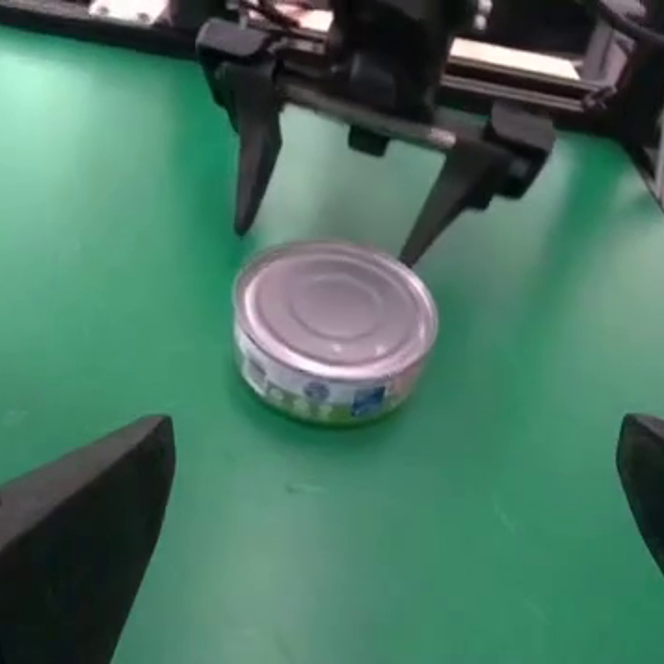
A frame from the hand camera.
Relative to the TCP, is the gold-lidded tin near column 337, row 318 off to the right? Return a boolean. false
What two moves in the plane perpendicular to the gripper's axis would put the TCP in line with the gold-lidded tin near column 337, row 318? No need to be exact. 0.02 metres left, then 0.02 metres down
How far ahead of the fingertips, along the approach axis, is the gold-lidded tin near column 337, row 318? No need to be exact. approximately 0.14 metres
